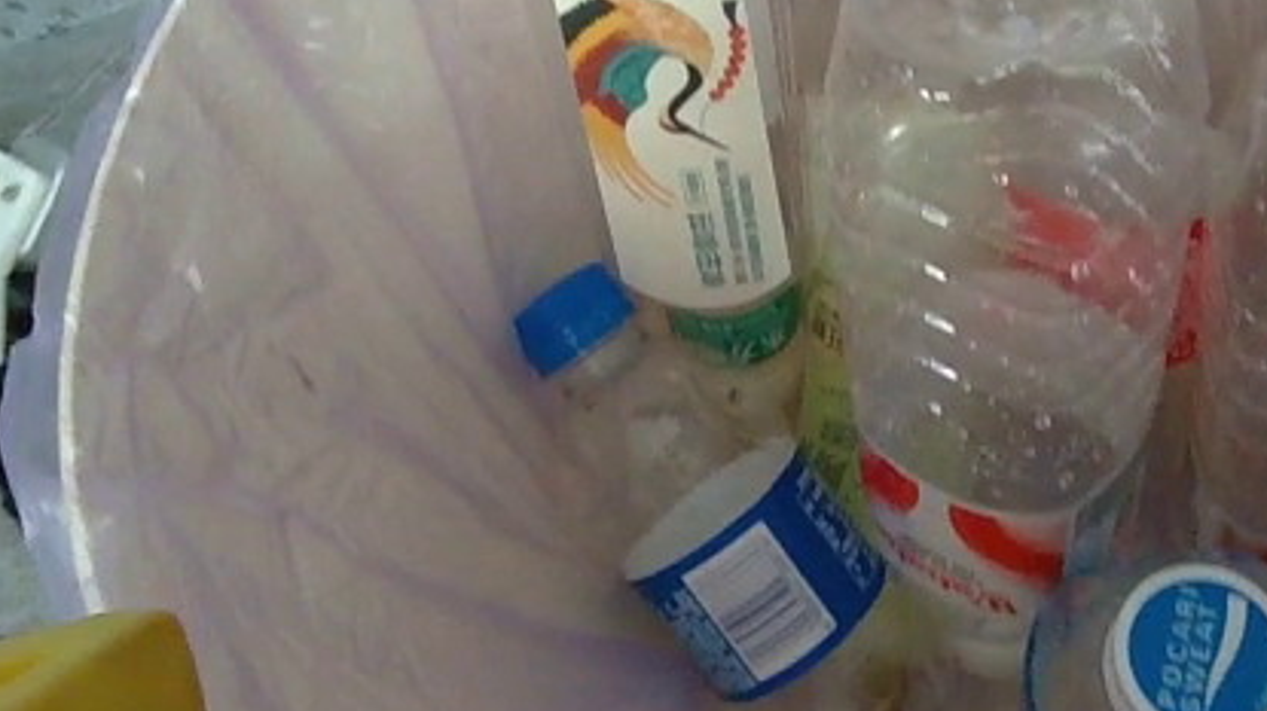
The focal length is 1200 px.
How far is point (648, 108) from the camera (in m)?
0.258
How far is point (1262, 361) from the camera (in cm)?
24.9
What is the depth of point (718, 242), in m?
0.292
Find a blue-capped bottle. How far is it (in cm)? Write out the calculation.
Location: (734, 544)
Endpoints: (645, 604), (820, 481)
Apparent size = √((820 - 645)² + (604 - 481)²) = 214 px
Physical size ≈ 5.5 cm
Depth = focal length · physical size / apparent size = 1200 · 5.5 / 214 = 30.8 cm
